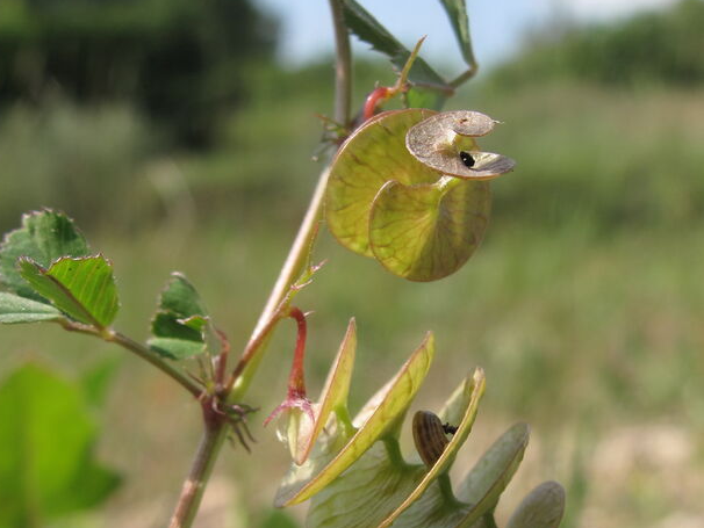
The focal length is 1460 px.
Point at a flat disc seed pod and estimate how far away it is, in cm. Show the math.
Position in the image: (409, 196)
Edges: (344, 145), (474, 250)
Span in the image = √((474 - 344)² + (250 - 145)²) = 167 px
Physical span ≈ 1.3 cm
Distance from the camera = focal length × physical span / span in the image = 1460 × 1.3 / 167 = 11.4 cm
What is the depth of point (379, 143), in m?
0.11
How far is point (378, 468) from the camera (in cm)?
11.4
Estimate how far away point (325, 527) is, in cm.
11.1
